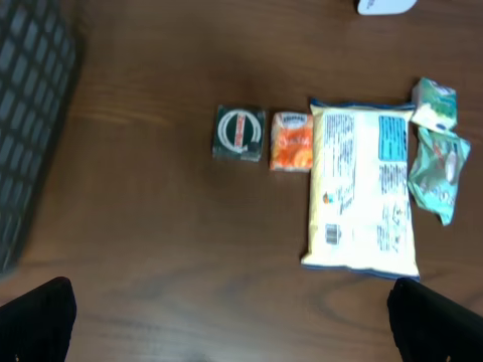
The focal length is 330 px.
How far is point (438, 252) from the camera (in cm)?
42.8
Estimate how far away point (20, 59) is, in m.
0.30
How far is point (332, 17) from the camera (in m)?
0.49
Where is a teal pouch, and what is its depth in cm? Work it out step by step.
Location: (444, 150)
Edges: (426, 209), (445, 133)
Span in the image = √((445 - 426)² + (209 - 133)²) = 78 px
Real span ≈ 10.5 cm
Distance from the camera = focal length × real span / span in the image = 330 × 10.5 / 78 = 44.4 cm
